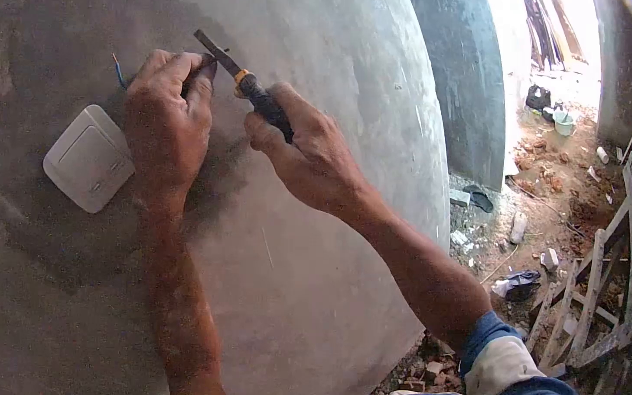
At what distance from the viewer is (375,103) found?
40.6 cm

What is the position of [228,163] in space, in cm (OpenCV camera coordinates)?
(-9.3, -3.8, 27.7)

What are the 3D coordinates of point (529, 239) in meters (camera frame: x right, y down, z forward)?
(1.465, 0.235, 1.361)

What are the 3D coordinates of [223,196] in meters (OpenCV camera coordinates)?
(-0.101, -0.001, 0.281)

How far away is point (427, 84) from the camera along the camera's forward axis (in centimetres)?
49.8

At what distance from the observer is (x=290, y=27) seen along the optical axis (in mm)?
273

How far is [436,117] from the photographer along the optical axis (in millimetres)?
562

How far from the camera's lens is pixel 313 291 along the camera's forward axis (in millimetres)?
448

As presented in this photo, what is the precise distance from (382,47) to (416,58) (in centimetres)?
11.6

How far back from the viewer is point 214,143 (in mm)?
259

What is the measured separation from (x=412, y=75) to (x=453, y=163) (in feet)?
5.626

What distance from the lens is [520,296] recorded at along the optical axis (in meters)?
1.149

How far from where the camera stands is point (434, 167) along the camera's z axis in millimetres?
614

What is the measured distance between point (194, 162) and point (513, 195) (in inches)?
83.55

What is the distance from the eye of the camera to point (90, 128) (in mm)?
158
